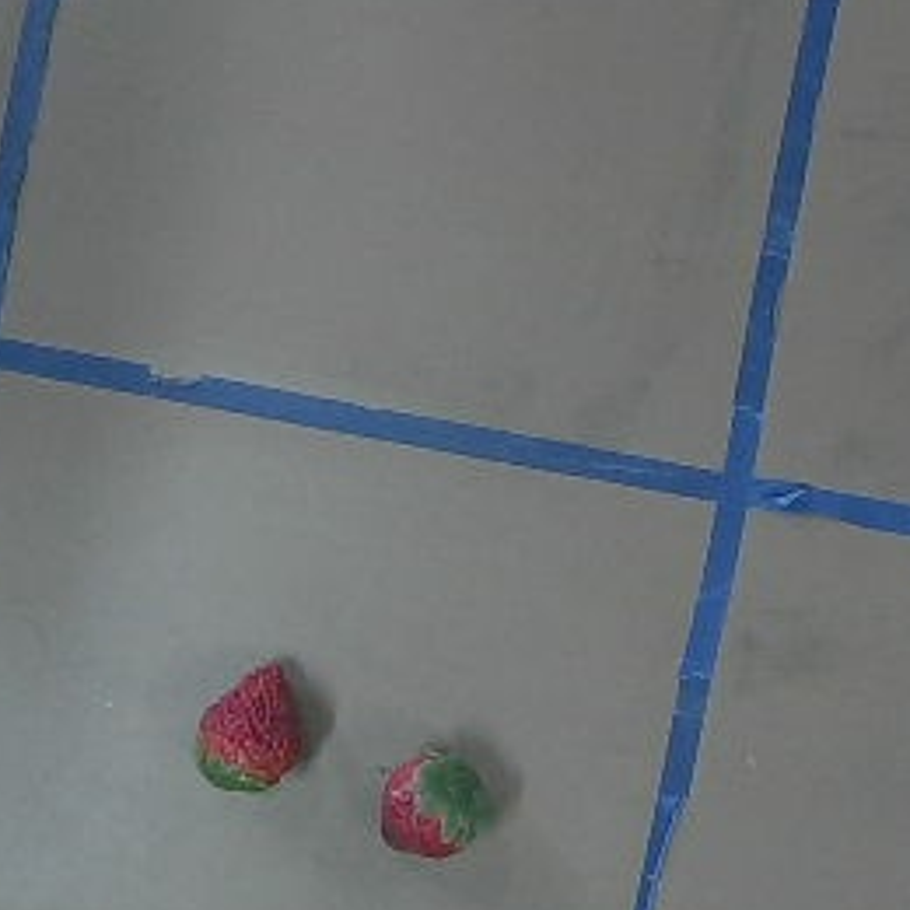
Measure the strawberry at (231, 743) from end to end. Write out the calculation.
Actual size ≈ 3.2 cm
Edges: (197, 761), (294, 712)
Apparent size = √((294 − 197)² + (761 − 712)²) = 109 px
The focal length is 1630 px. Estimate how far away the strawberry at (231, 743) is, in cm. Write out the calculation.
Depth = focal length × actual size / apparent size = 1630 × 3.2 / 109 = 47.9 cm
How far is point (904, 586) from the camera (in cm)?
52.4
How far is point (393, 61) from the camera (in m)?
0.515
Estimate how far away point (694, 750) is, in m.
0.523
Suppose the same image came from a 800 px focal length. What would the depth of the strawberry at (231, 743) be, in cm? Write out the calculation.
Depth = focal length × actual size / apparent size = 800 × 3.2 / 109 = 23.5 cm
